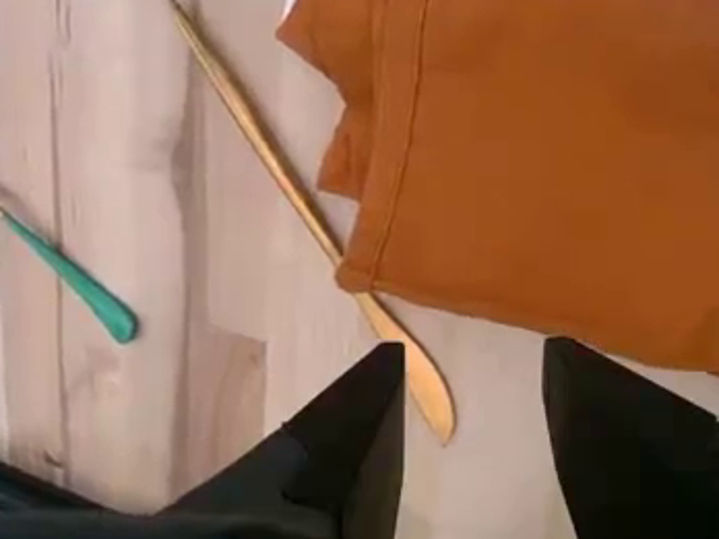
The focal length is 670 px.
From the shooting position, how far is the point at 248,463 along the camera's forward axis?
0.066 meters

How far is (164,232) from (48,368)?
0.398ft

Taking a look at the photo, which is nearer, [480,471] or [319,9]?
[319,9]

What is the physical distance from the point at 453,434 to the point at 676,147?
0.146 meters

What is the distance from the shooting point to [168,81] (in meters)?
0.301

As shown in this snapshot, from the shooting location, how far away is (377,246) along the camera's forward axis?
0.227 meters

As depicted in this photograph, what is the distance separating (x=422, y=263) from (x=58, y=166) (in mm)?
213

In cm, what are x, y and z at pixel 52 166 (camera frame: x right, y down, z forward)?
(-15.2, -5.2, 34.5)

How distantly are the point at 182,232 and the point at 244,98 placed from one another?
71 millimetres

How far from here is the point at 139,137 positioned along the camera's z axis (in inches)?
12.40

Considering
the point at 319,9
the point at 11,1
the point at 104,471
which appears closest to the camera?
the point at 319,9

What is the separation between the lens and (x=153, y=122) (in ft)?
1.015

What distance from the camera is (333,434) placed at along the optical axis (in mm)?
71

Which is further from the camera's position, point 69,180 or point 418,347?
point 69,180

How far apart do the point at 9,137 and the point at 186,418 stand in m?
0.170

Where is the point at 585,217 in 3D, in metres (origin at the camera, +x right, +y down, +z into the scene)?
(0.071, -0.016, 0.204)

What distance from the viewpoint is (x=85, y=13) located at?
0.314 m

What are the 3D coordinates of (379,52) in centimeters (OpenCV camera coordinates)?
(0.7, -7.2, 22.0)

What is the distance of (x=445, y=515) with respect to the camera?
0.285 m

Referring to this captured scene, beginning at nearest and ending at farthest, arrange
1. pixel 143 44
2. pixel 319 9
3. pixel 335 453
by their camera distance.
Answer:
pixel 335 453, pixel 319 9, pixel 143 44

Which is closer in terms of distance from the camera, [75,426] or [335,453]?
[335,453]

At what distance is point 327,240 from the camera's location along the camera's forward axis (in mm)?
276

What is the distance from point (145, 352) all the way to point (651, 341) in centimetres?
24.2
